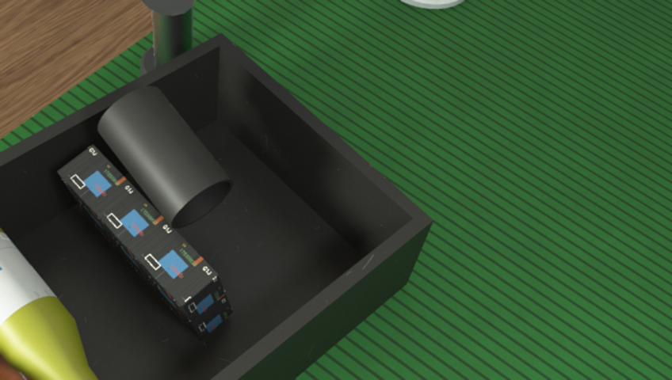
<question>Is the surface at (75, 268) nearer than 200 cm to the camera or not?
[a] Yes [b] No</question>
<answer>a</answer>
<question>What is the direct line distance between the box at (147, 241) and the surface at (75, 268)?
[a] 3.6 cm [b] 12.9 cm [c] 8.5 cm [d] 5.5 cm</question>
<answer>b</answer>
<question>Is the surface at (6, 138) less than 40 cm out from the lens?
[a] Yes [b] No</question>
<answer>b</answer>
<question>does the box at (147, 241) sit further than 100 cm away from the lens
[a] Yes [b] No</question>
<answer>b</answer>
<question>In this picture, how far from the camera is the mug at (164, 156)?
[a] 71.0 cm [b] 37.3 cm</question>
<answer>a</answer>
